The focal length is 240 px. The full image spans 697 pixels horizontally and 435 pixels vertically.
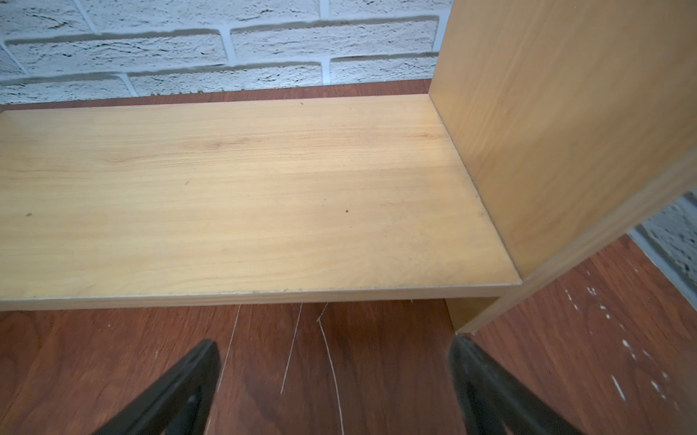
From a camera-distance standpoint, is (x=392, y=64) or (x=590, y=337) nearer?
(x=590, y=337)

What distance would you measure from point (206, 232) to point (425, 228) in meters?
0.114

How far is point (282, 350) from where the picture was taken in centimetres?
16.7

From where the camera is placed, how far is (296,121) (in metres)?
0.191

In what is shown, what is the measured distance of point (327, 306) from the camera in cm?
18.3

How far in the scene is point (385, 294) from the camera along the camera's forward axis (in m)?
0.112

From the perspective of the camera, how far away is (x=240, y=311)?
0.184 m

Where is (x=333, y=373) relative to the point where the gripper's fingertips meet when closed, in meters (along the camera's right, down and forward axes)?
(-0.003, 0.046, 0.062)

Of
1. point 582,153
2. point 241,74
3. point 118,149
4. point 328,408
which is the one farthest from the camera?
point 241,74

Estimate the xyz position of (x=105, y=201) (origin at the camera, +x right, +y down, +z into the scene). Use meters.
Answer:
(-0.137, -0.007, 0.144)

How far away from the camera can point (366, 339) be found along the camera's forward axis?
0.551 feet

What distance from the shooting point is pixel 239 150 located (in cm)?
17.2

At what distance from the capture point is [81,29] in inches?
13.08

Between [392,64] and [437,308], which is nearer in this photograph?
[437,308]

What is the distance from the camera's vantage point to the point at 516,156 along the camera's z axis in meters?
0.110

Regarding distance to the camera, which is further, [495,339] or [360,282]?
[495,339]

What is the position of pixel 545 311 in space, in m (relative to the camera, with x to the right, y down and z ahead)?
(0.151, 0.066, 0.175)

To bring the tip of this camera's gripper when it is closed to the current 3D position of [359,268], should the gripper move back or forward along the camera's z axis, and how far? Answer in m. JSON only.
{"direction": "forward", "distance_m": 0.018}

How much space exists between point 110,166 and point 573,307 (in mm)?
338

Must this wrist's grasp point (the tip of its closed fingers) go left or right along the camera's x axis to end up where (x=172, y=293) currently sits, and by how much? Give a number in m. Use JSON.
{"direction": "left", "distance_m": 0.074}

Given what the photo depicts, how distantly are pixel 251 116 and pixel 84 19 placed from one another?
1.126ft

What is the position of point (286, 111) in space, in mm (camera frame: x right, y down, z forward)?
(-40, -77, 199)

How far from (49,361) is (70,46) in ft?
1.328

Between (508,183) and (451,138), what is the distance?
0.067 m

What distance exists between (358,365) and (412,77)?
40.2 cm

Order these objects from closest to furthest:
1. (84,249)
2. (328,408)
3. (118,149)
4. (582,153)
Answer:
(582,153), (84,249), (328,408), (118,149)

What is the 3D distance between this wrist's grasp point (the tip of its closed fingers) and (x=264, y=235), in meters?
0.063
